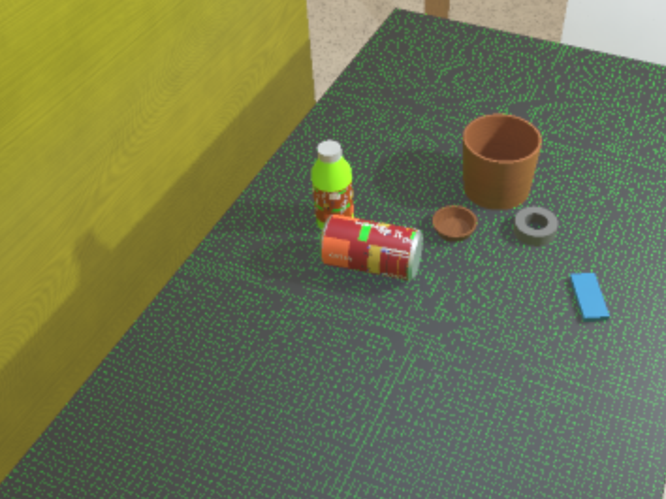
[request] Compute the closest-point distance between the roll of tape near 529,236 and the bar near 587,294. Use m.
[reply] 0.065
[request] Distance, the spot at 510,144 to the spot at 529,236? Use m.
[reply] 0.162
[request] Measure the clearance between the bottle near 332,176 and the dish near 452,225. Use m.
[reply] 0.110
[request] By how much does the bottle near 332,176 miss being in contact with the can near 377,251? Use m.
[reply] 0.013
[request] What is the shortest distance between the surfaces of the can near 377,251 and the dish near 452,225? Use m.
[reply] 0.038
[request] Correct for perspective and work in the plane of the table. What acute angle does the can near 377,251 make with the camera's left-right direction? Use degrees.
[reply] 18
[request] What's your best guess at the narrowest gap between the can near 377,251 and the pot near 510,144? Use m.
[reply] 0.125
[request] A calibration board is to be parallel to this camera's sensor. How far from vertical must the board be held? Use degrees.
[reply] 46
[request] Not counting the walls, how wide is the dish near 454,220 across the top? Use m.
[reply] 0.054
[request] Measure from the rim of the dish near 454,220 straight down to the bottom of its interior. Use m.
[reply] 0.015
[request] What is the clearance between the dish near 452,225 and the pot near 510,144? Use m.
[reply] 0.029
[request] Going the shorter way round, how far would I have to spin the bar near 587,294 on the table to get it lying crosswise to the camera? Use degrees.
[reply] 88
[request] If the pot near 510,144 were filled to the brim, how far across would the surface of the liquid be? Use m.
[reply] 0.100
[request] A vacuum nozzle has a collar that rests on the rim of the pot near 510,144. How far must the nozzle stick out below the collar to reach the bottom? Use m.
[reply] 0.088
